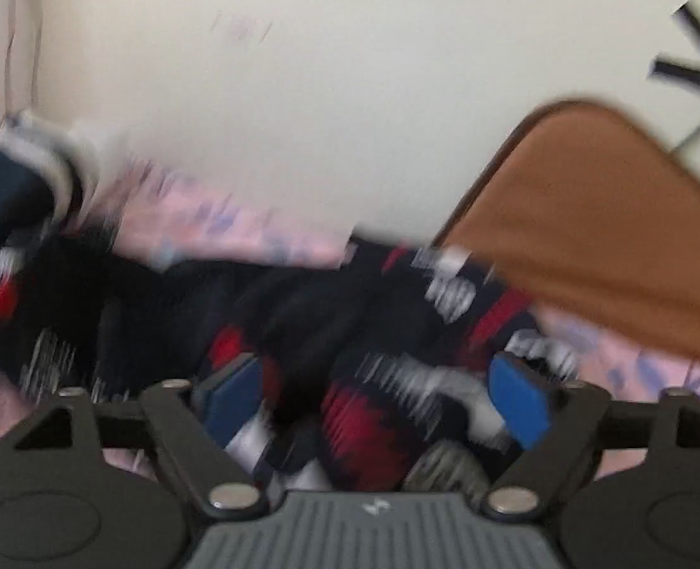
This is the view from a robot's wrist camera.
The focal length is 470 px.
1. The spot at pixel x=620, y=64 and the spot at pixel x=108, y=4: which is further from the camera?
the spot at pixel x=108, y=4
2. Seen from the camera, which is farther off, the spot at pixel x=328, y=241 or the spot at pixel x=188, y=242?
the spot at pixel x=188, y=242
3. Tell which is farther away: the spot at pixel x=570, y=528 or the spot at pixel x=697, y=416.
the spot at pixel x=697, y=416
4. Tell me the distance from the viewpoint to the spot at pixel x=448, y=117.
0.351 metres
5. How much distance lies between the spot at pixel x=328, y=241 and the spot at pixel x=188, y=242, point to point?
0.187 metres
